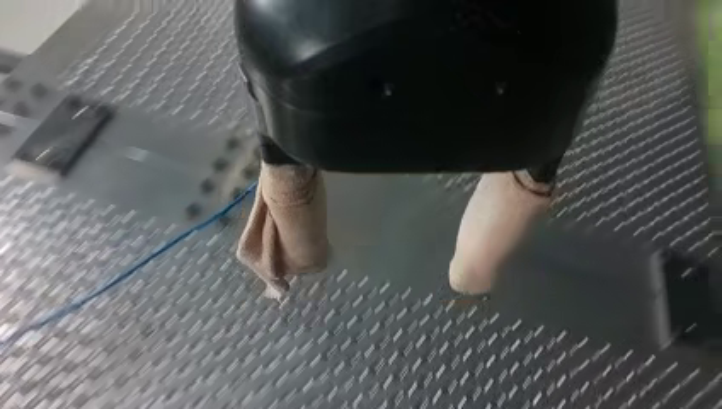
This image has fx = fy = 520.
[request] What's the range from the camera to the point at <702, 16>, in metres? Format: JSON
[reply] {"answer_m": 0.811}
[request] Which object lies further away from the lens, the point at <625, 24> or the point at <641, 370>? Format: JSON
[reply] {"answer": "point at <625, 24>"}
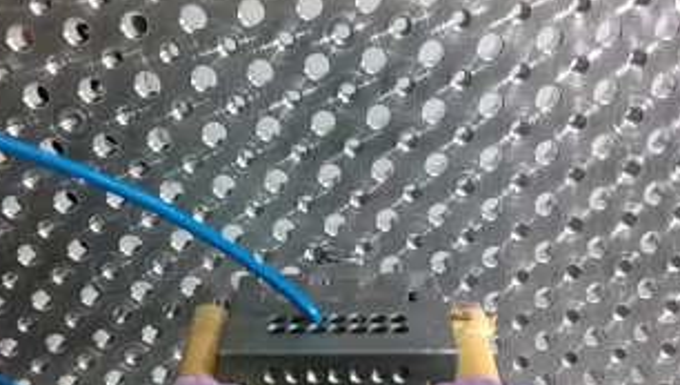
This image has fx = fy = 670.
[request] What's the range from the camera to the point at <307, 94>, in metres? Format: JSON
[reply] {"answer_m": 0.239}
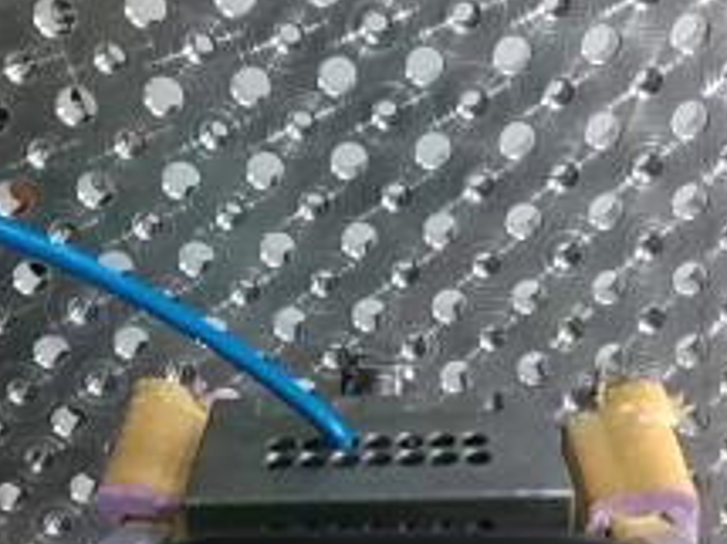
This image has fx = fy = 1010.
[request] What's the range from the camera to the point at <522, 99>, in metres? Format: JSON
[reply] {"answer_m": 0.233}
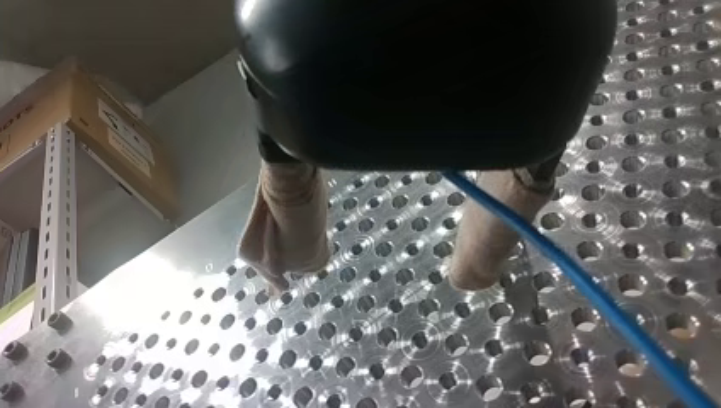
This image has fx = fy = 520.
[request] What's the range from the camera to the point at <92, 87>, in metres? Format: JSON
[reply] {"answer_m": 1.537}
